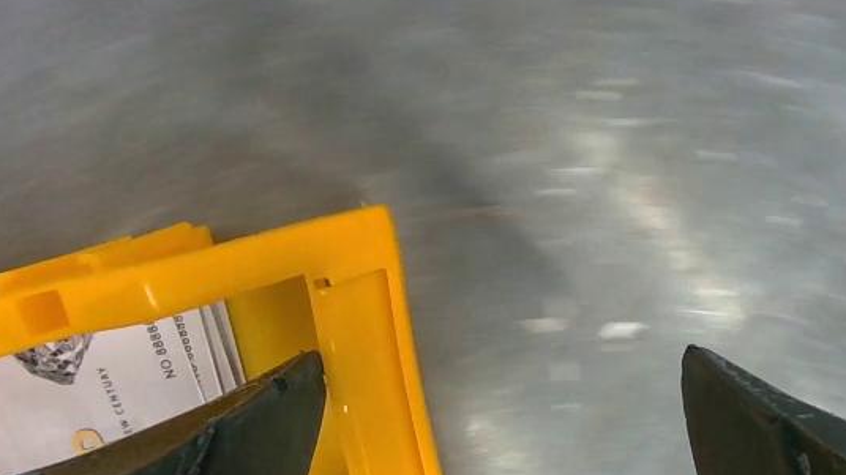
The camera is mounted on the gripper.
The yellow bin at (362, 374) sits 148 mm from the camera.
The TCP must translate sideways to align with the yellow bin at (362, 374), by 33 mm to the left.
